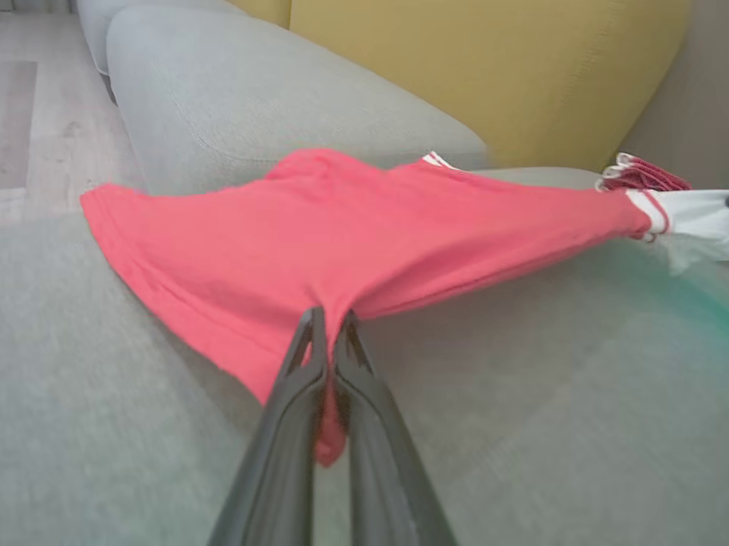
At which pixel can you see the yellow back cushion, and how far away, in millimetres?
<486, 69>, 768 millimetres
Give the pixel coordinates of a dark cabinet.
This photo doesn't show any dark cabinet.
